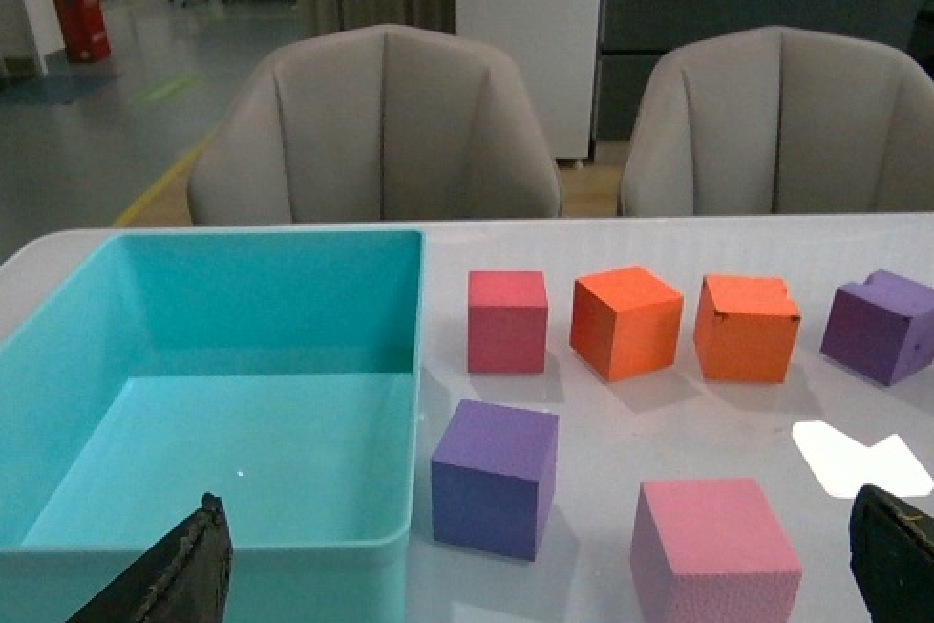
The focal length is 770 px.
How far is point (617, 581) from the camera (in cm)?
40.7
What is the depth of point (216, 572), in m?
0.095
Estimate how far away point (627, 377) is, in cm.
57.4
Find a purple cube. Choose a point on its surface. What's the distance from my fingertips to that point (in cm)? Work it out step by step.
Where the fingertips would meet: at (517, 495), depth ~ 10.2 cm
Purple cube: at (885, 322), depth ~ 54.5 cm
Forward = object depth - fingertip depth = 54.5 - 10.2 = 44.3 cm
Right of the fingertips ~ 30.4 cm
Down from the fingertips ~ -3.0 cm
Distance = sqrt(forward**2 + right**2 + down**2) = sqrt(44.3**2 + 30.4**2 + (-3.0)**2) = 53.8 cm
